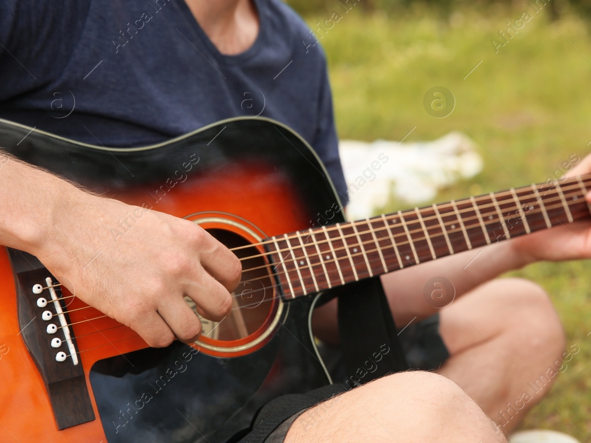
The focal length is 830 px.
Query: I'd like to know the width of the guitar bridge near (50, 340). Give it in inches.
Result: 1.6
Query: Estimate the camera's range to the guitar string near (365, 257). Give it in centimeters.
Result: 81.2
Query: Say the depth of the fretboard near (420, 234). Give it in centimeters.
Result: 84.9
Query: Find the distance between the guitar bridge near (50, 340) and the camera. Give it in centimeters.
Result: 69.4
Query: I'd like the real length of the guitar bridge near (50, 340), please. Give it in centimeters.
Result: 15.0
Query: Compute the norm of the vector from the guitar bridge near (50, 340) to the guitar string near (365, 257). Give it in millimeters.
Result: 297
